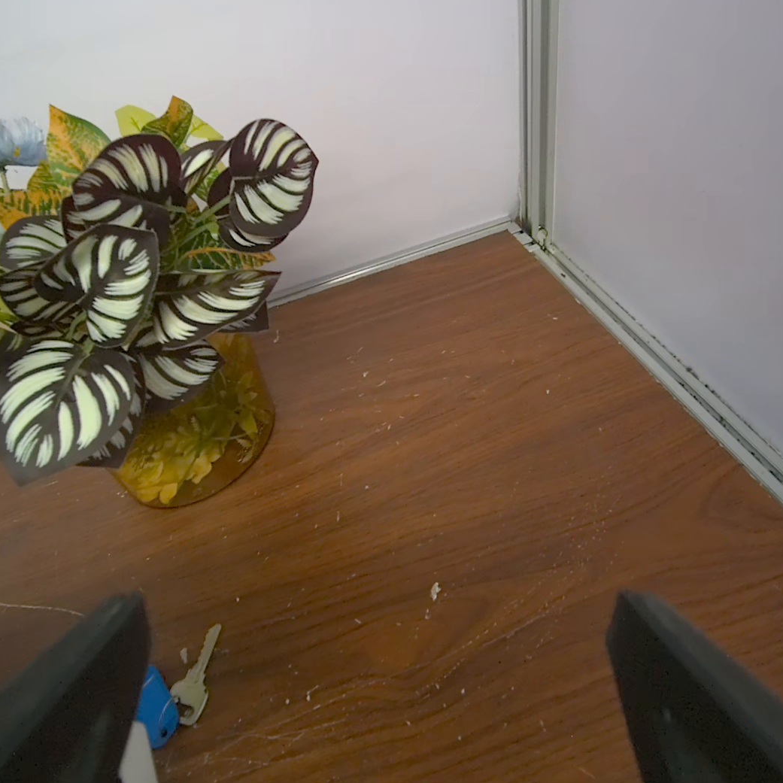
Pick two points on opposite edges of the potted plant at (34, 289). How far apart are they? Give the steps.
Actual span: about 14.8 cm
Edges: (6, 468), (63, 112)
Span in pixels = sqrt((63 - 6)^2 + (468 - 112)^2) = 361 px
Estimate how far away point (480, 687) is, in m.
0.282
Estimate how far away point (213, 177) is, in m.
0.276
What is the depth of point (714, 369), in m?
0.437
